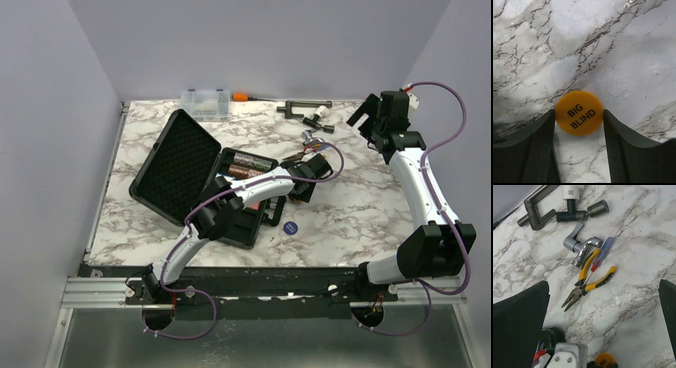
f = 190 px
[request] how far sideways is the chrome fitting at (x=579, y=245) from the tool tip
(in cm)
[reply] Left by 6.2 cm.
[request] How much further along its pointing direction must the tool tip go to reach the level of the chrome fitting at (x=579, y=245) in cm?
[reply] 21.0 cm.
